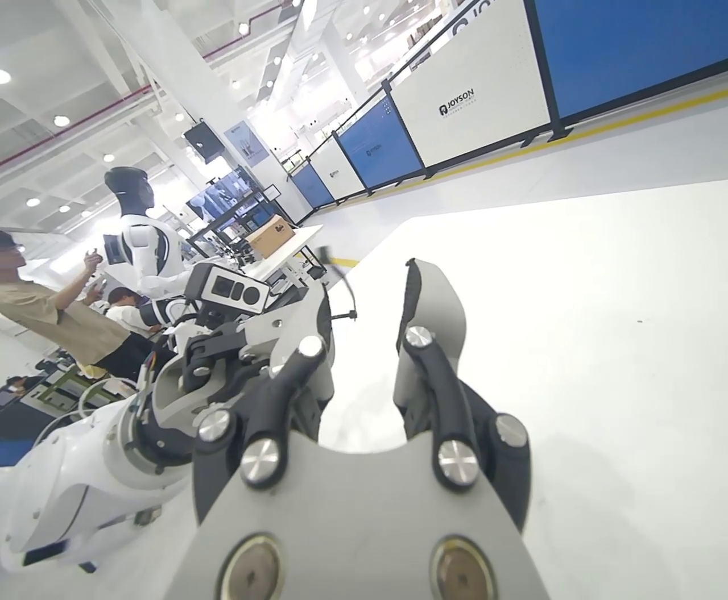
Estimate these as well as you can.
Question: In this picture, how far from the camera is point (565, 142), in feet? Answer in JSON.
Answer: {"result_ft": 5.8}

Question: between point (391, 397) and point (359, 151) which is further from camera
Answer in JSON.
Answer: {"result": "point (359, 151)"}

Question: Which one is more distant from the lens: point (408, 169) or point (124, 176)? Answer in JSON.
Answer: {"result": "point (408, 169)"}

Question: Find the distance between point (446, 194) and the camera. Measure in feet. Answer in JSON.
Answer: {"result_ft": 7.6}

